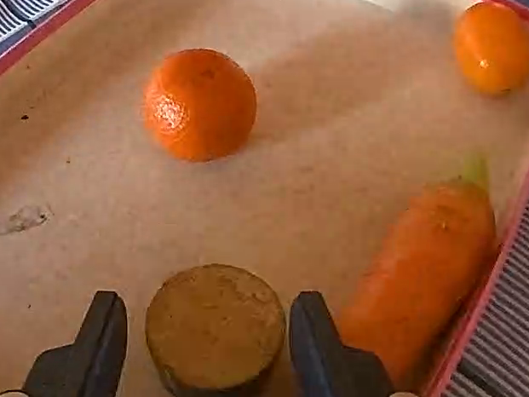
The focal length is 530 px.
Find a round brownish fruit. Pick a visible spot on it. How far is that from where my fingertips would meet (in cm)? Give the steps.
Where the fingertips would meet: at (211, 309), depth ≈ 12.9 cm
Round brownish fruit: at (215, 335), depth ≈ 12.5 cm
Ahead = object depth - fingertip depth = 12.5 - 12.9 = -0.4 cm
Right of the fingertips ≈ 0.1 cm
Down from the fingertips ≈ 0.6 cm
Total distance = sqrt(ahead^2 + right^2 + down^2) = sqrt((-0.4)^2 + 0.1^2 + 0.6^2) = 0.7 cm
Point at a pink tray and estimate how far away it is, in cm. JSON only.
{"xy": [518, 191], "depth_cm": 13.8}
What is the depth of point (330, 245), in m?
0.165
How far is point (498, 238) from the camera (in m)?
0.132
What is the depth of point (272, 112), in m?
0.203
